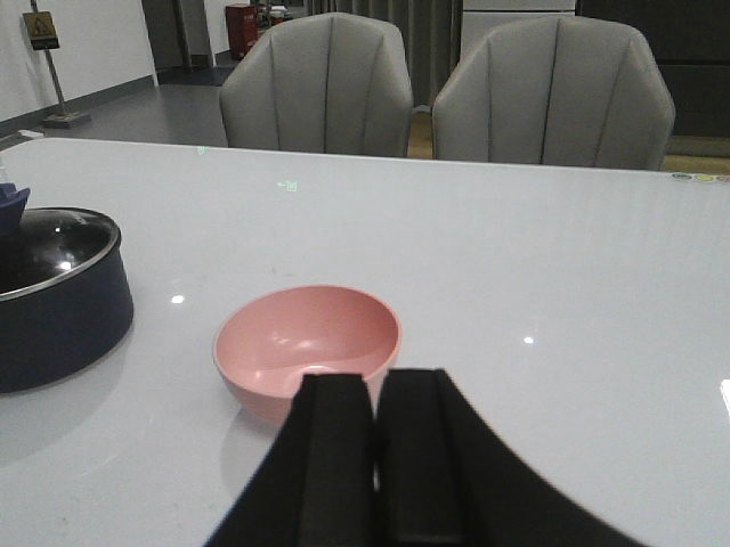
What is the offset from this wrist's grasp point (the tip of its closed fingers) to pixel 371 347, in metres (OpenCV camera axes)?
(0.005, 0.035, 0.319)

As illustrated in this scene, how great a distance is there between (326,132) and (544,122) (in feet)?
1.72

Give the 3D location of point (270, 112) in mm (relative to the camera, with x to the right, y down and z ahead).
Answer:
(-223, -366, 1390)

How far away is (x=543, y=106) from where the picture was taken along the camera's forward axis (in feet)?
4.06

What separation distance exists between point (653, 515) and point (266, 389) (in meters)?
0.26

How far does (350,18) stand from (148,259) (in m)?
0.96

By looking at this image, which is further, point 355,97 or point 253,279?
point 355,97

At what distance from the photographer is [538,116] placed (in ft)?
4.08

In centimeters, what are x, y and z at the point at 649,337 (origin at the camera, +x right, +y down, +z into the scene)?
(24.8, 6.7, 48.8)

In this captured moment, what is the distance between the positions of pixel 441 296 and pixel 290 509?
1.605 feet

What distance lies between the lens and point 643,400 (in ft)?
1.38

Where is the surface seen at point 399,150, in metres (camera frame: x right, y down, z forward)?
(0.088, -0.250, 1.281)

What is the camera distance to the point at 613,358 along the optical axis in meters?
0.46

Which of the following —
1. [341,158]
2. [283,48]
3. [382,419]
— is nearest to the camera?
[382,419]

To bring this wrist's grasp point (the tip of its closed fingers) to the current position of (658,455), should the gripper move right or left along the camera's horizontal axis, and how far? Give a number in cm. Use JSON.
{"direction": "right", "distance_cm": 19.3}

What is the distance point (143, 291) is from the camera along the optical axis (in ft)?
1.89

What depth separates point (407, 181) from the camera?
837 mm

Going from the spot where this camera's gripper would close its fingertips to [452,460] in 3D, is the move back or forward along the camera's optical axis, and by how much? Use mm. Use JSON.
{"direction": "back", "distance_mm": 33}

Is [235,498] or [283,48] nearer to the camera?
[235,498]

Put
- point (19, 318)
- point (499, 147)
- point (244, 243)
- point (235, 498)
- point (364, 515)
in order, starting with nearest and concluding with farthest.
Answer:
point (364, 515) < point (235, 498) < point (19, 318) < point (244, 243) < point (499, 147)

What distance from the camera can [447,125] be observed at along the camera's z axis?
3.956ft

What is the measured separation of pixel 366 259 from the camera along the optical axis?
0.62 m

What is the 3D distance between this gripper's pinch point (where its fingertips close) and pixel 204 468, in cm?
30.0

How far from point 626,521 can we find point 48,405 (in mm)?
409

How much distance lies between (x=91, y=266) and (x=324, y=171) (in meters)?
0.49

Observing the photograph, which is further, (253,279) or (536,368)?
(253,279)

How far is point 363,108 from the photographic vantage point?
1339mm
